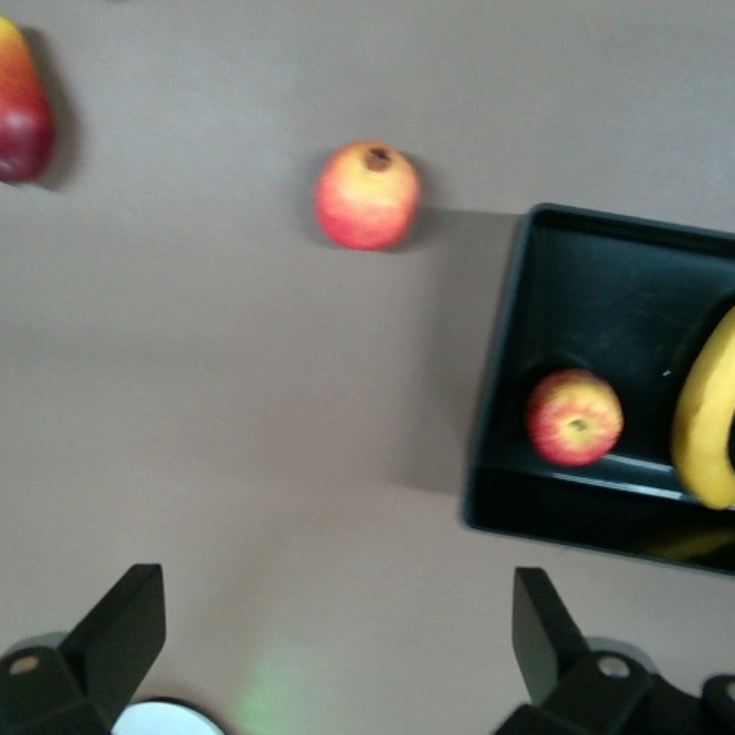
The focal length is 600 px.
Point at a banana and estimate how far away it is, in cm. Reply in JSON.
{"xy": [726, 366], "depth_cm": 45.8}
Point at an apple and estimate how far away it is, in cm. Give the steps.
Location: (368, 190)
Endpoints: (350, 247), (385, 143)
Size in the image = √((385 − 350)² + (247 − 143)²) = 110 px
Actual size ≈ 7.7 cm
Distance from the camera = focal length × actual size ÷ size in the image = 600 × 7.7 ÷ 110 = 42.0 cm
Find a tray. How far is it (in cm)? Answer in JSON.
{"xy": [610, 294], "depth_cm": 48.8}
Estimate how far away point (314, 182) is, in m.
0.485
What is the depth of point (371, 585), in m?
0.593
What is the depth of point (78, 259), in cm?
52.5
